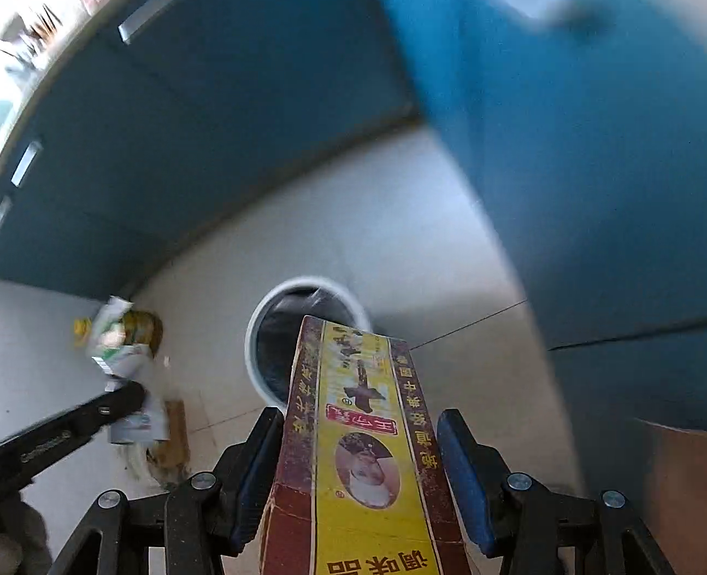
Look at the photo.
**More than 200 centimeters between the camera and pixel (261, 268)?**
no

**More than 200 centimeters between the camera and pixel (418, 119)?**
no

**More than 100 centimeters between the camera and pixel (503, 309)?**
no

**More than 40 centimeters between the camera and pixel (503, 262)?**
yes

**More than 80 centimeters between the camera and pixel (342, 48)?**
no

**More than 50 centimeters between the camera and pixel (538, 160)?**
no

